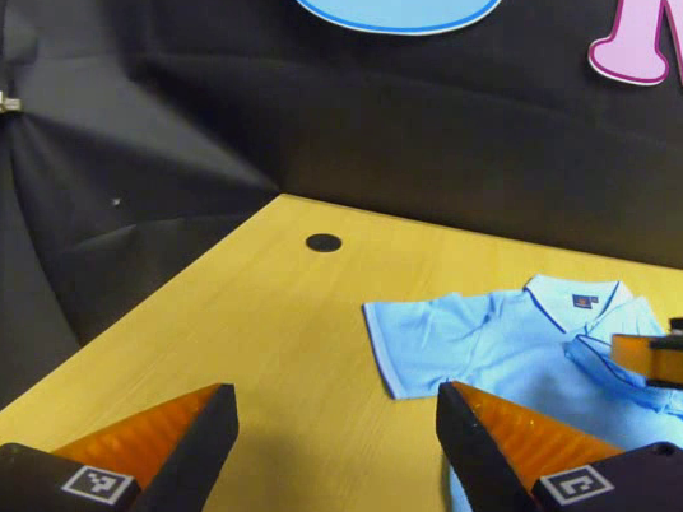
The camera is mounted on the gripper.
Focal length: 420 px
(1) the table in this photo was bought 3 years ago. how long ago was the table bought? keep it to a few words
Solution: 3 years ago
(2) Camera distance of the shirt at <493, 353>, in centimetres? Round it. Number only.
Solution: 40
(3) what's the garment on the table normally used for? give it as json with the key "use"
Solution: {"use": "wearing on the upper body"}
(4) Quick one: depth of the surface at <130, 334>, in centimetres? Round it. Number only.
Solution: 39
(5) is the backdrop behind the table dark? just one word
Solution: yes
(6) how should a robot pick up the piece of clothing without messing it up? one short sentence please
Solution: grip it gently by an edge and lift slowly so it doesn't wrinkle or snag.
